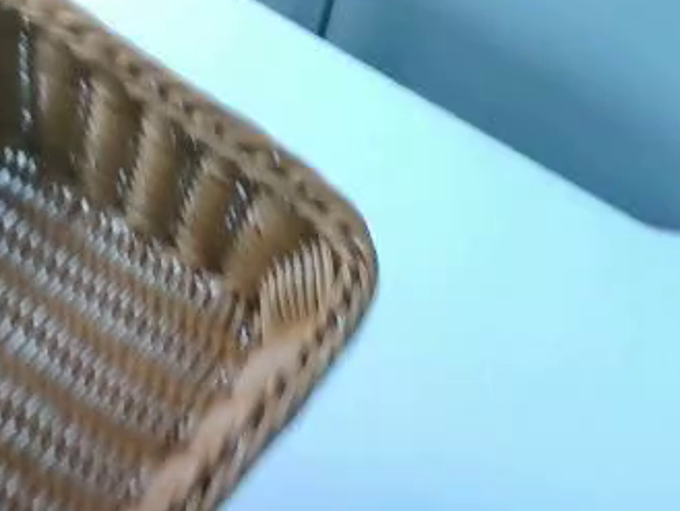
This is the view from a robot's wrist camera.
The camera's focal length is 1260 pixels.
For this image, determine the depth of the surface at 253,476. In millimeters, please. The surface at 253,476 sits about 567 mm away.
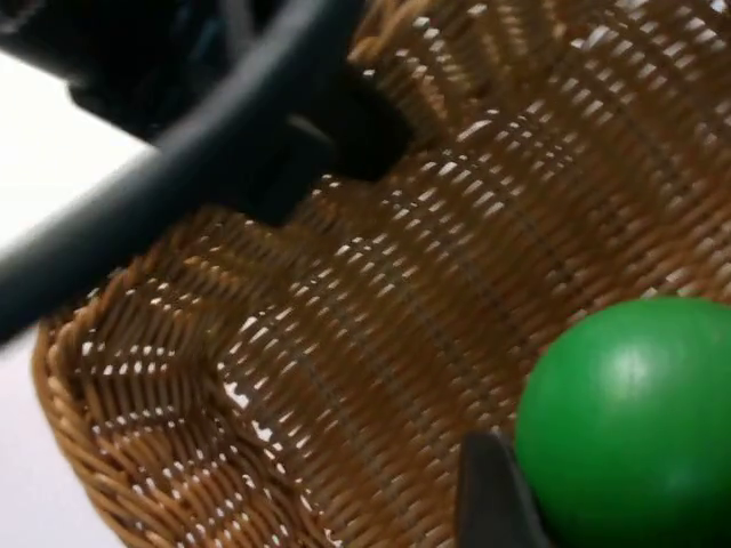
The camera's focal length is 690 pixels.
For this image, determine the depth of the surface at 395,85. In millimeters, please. The surface at 395,85 sits about 202 mm away.
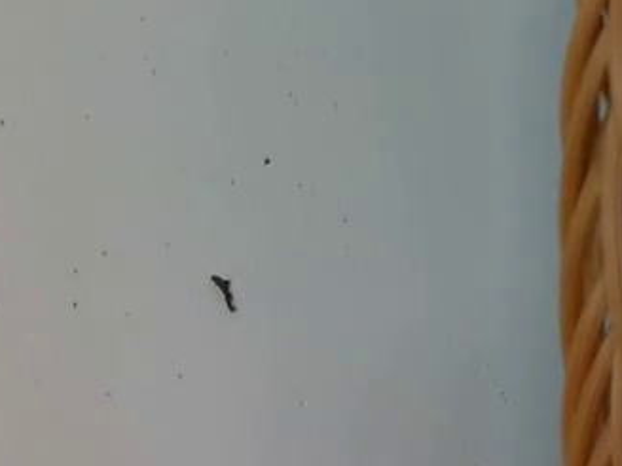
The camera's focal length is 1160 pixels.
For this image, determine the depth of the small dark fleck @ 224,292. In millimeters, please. The small dark fleck @ 224,292 sits about 268 mm away.
